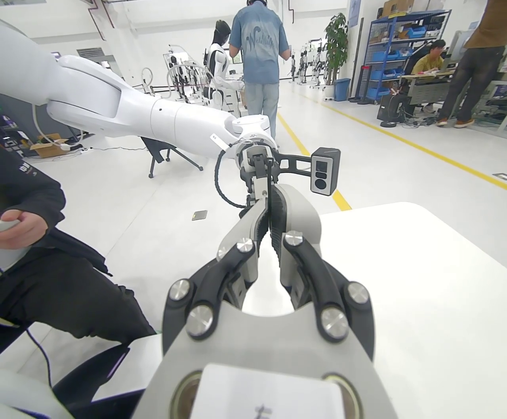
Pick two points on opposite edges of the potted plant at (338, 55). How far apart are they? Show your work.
Physical span ≈ 46.6 cm
Opposite edges: (326, 55), (346, 55)
Span in the image = 346 - 326 = 20 px
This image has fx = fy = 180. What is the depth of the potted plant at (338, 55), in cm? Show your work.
Distance = focal length · physical span / span in the image = 180 · 46.6 / 20 = 419.4 cm
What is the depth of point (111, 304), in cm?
54.8
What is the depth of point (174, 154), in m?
2.885
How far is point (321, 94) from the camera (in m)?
5.466
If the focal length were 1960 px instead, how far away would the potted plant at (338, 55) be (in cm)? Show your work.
Distance = focal length · physical span / span in the image = 1960 · 46.6 / 20 = 4566.8 cm
